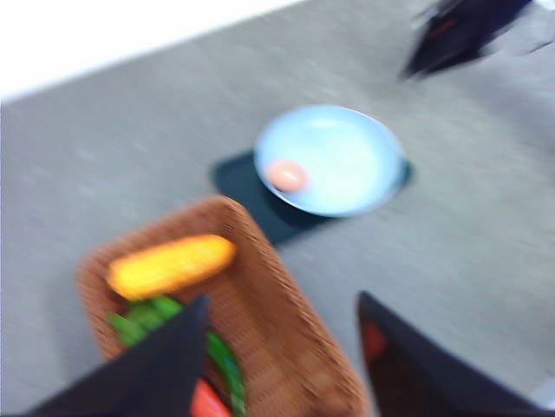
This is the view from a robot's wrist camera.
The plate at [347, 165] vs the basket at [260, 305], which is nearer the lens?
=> Going with the basket.
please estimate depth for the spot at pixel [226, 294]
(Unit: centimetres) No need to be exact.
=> 47 cm from the camera.
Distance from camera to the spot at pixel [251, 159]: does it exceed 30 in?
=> No
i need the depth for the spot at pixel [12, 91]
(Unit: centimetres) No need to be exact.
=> 69 cm or so.
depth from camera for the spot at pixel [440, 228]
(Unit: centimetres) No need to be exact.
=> It's about 54 cm away.
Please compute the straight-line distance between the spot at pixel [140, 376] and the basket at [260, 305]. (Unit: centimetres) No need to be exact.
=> It's about 39 cm.
